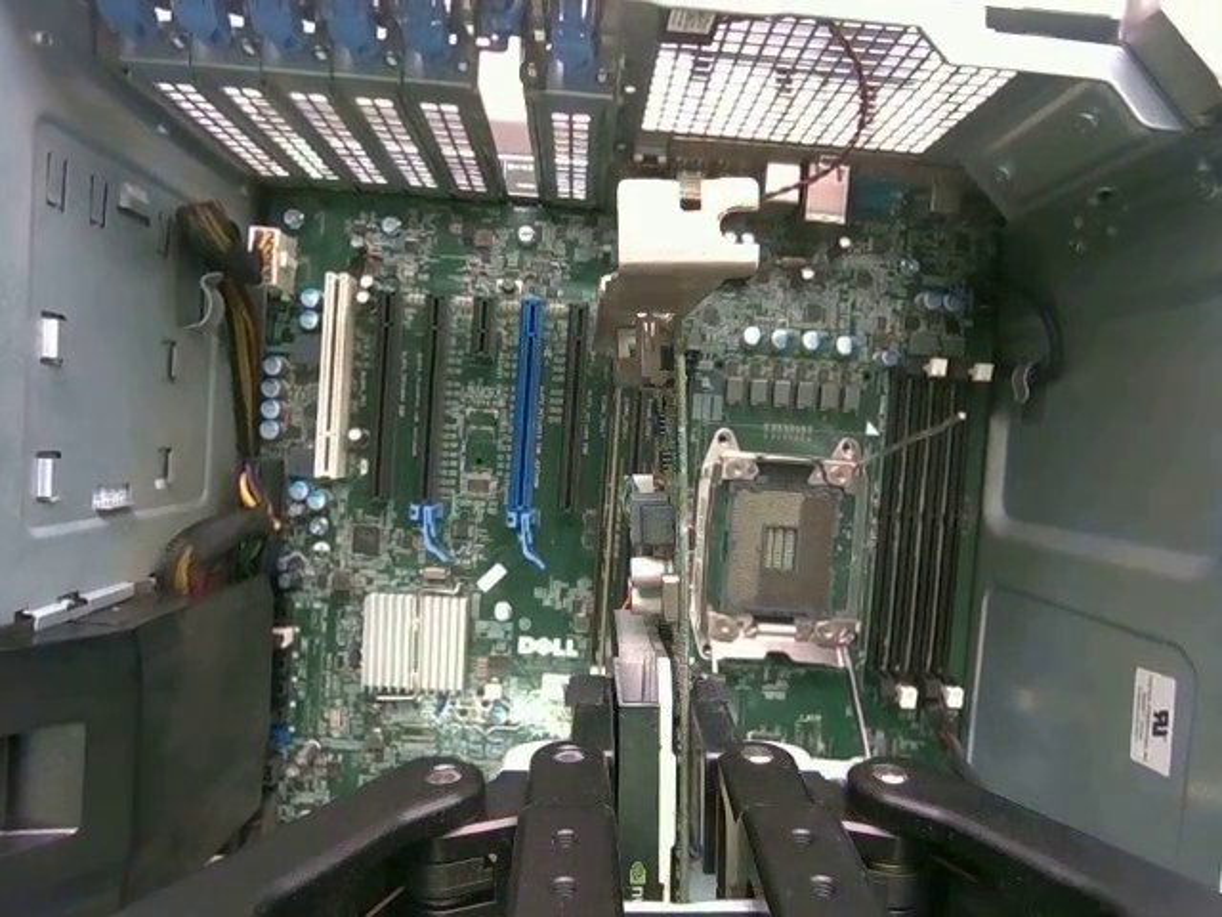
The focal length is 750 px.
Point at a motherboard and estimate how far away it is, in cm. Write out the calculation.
Position in the image: (478, 476)
Edges: (288, 505), (904, 497)
Apparent span = sqrt((904 - 288)**2 + (505 - 497)**2) = 616 px
Physical span ~ 26.9 cm
Depth = focal length * physical span / apparent span = 750 * 26.9 / 616 = 32.8 cm
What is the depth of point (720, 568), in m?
0.332
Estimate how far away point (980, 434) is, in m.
0.337
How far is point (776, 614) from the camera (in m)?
0.333
